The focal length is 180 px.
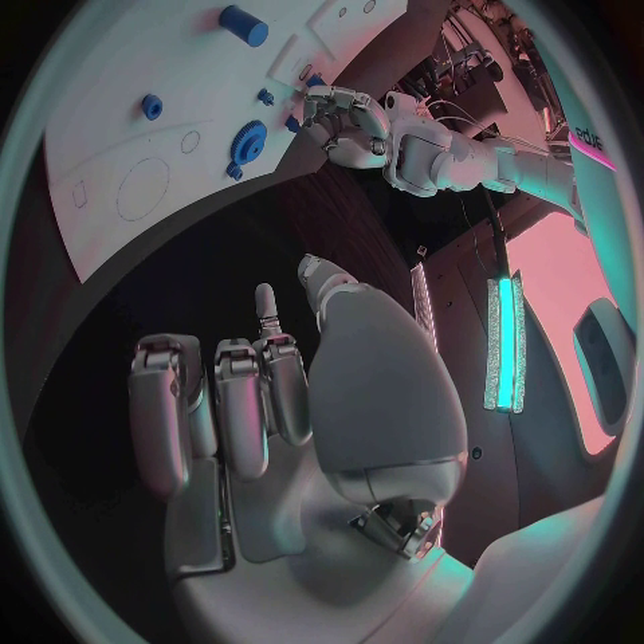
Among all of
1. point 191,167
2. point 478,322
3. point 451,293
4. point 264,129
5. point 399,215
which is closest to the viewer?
point 191,167

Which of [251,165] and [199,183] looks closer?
[199,183]

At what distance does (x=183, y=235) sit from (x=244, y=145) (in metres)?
0.16

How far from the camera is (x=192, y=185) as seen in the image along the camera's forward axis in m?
0.18

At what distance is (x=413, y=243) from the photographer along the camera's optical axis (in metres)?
2.44

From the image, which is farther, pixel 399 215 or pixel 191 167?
pixel 399 215

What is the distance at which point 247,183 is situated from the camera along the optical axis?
1.056 feet

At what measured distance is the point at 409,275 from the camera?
8.524 ft

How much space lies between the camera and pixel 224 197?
11.40 inches

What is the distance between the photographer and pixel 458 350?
1330 millimetres

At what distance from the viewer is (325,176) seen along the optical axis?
1.51m

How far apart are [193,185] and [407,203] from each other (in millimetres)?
2782

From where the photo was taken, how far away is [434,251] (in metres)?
2.37

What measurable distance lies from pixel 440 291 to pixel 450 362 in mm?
865

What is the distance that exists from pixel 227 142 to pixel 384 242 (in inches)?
96.17

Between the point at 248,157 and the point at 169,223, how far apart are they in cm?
13.9

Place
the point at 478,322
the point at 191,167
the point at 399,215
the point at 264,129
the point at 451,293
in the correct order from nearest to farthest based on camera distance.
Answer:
the point at 191,167
the point at 264,129
the point at 478,322
the point at 451,293
the point at 399,215

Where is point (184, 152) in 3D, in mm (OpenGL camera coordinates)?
(-140, 144, -128)

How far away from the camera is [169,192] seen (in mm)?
149

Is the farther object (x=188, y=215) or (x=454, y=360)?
(x=454, y=360)

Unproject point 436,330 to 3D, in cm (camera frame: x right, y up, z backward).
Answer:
(126.0, -7.5, -165.9)

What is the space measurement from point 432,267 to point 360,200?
4.232ft

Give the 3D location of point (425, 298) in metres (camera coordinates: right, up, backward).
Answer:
(1.397, 0.240, -2.065)
